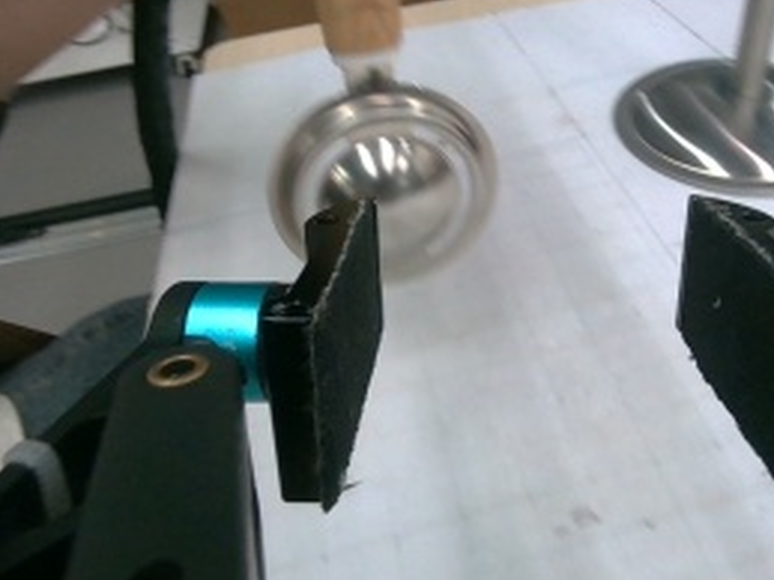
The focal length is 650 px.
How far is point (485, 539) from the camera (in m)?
0.22
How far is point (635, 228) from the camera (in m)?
0.33
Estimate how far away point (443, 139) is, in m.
0.20
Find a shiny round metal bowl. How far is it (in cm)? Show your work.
Position in the image: (392, 147)
Endpoints: (281, 151), (492, 205)
Size in pixels = sqrt((492 - 281)^2 + (205 - 151)^2) = 218 px
Actual size: about 6.9 cm
Depth = focal length * actual size / size in pixels = 650 * 6.9 / 218 = 20.6 cm
